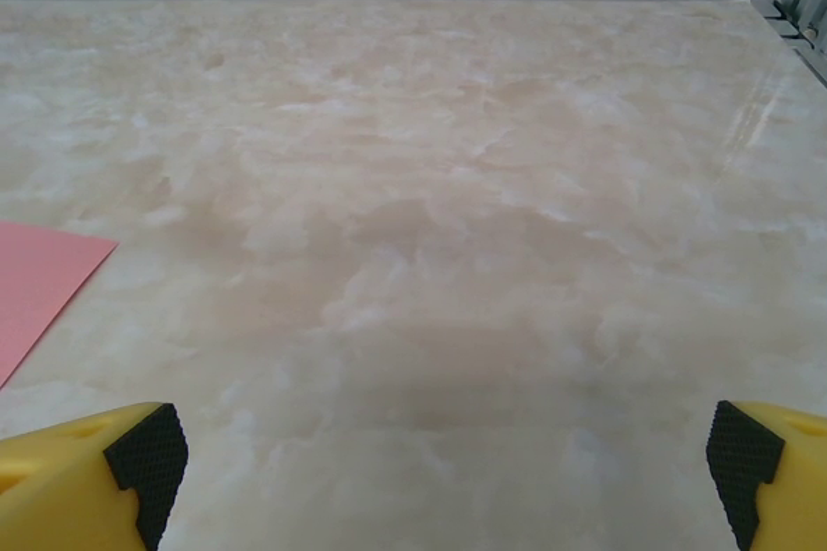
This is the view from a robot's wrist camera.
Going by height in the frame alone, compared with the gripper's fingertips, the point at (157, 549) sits lower.
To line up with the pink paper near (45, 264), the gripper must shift left.
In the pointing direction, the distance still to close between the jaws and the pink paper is 12.9 cm.
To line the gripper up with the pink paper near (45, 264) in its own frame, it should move 16.8 cm to the left and 4.2 cm down.
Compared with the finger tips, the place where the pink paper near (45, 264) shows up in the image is higher.
